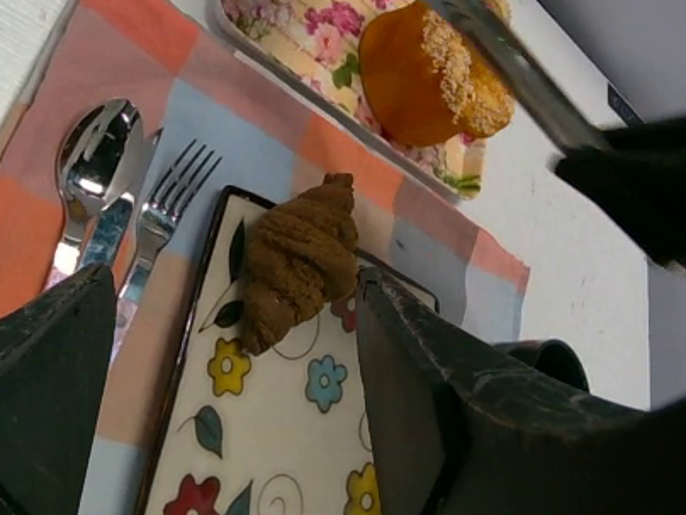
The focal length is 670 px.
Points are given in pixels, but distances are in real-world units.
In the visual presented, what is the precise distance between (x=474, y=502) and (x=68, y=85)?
0.323 meters

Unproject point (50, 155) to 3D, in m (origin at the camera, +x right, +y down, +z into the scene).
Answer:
(-0.149, -0.051, 0.321)

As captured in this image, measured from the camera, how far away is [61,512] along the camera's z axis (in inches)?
4.28

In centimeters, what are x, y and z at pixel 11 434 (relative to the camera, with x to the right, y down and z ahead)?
(-4.4, 2.3, 8.4)

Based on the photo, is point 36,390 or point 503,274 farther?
point 503,274

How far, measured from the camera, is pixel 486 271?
1.984ft

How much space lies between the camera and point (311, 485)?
1.387ft

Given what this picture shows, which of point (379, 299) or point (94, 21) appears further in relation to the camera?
point (94, 21)

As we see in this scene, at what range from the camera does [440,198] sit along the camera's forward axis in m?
0.570

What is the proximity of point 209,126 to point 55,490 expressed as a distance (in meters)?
0.325

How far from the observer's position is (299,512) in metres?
0.412

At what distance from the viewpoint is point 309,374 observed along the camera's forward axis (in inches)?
17.02

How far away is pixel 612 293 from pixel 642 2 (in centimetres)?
32.7

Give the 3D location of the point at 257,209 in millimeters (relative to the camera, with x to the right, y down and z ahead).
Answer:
(-53, -29, 404)

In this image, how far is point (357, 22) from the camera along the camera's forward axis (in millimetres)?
520

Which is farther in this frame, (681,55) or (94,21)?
(681,55)

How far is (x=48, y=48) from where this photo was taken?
0.329 meters

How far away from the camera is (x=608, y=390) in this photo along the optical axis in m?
0.764

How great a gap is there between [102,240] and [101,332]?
0.735 feet

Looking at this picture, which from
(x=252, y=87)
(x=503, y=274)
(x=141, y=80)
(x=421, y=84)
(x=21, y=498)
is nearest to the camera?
(x=21, y=498)

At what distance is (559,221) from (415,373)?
67.3 cm

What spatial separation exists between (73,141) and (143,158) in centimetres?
4.8

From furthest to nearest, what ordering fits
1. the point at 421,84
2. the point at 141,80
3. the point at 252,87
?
1. the point at 421,84
2. the point at 252,87
3. the point at 141,80
